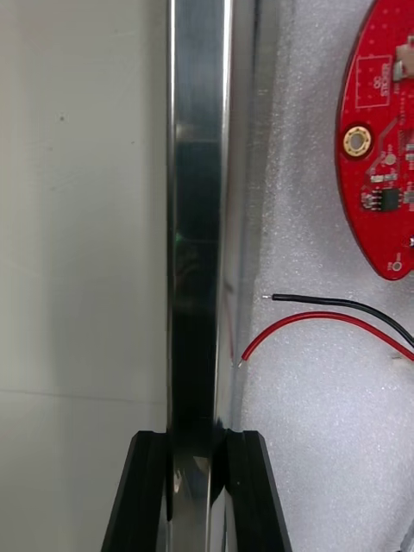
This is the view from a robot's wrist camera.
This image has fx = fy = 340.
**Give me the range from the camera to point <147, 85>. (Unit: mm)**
87 mm.

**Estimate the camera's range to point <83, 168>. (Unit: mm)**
94 mm.

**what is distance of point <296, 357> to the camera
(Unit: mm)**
103 mm.

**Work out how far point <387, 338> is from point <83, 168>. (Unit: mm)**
100 mm.

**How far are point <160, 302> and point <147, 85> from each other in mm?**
60 mm.

